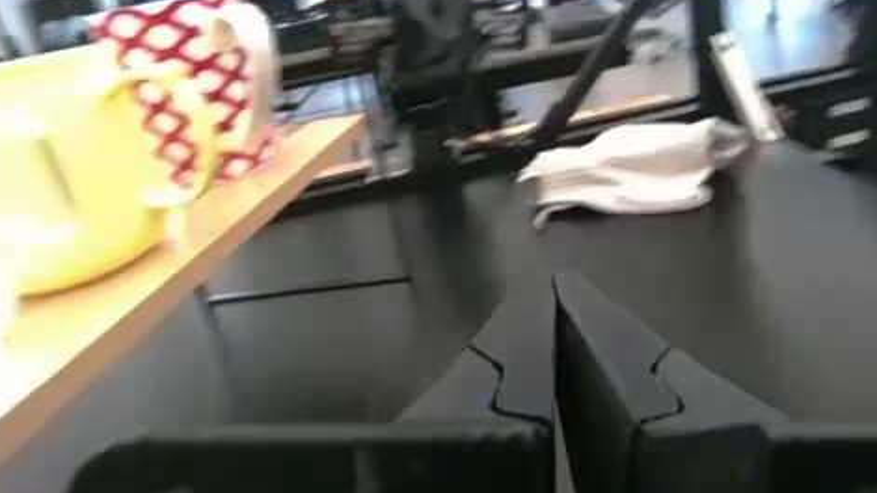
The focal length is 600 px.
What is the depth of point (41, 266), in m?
0.242
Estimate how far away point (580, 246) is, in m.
0.519
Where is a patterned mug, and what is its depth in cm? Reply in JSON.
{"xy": [203, 32], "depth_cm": 32.9}
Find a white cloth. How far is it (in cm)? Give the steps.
Pixel: (637, 172)
Edge pixels: (537, 182), (735, 158)
Size in pixels = sqrt((735 - 537)^2 + (182 - 158)^2) = 199 px
Physical size ≈ 19.7 cm
Depth = focal length * physical size / size in pixels = 600 * 19.7 / 199 = 59.4 cm
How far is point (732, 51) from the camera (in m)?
0.740
